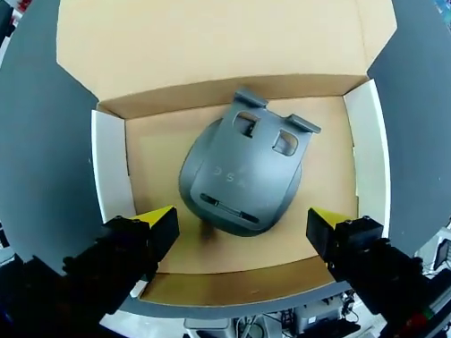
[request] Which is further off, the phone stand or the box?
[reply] phone stand
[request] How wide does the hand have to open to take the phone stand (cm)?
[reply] 7.9
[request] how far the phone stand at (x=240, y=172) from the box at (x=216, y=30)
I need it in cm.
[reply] 8.3
